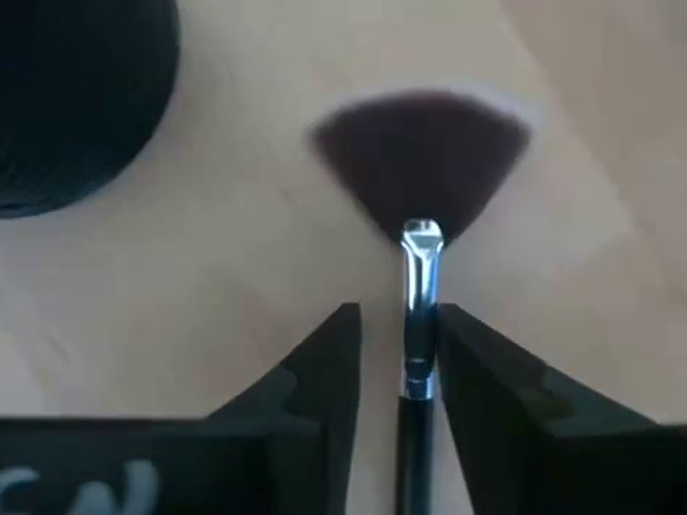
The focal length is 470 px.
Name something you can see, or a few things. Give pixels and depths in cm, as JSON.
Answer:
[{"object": "fan brush", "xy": [421, 200], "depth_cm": 9.9}]

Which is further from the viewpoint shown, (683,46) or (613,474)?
(683,46)

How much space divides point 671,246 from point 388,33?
0.08 meters

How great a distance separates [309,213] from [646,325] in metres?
0.08

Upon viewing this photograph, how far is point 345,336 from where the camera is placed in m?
0.09

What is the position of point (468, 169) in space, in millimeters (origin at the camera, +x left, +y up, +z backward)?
(-27, 19, -99)

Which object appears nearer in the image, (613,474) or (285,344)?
(613,474)

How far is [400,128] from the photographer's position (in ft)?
0.33

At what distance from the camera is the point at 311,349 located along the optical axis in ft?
0.26

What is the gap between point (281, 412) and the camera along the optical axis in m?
0.06

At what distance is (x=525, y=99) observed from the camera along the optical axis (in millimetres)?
104

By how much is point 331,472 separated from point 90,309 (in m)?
0.06

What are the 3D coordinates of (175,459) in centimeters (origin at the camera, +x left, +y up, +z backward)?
(1.3, -1.5, -3.5)

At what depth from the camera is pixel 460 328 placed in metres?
0.09

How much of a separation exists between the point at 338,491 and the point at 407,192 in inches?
2.31

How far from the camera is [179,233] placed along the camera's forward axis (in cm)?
10.0

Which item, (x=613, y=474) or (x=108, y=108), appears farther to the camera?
(x=108, y=108)

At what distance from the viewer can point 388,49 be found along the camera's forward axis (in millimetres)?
103
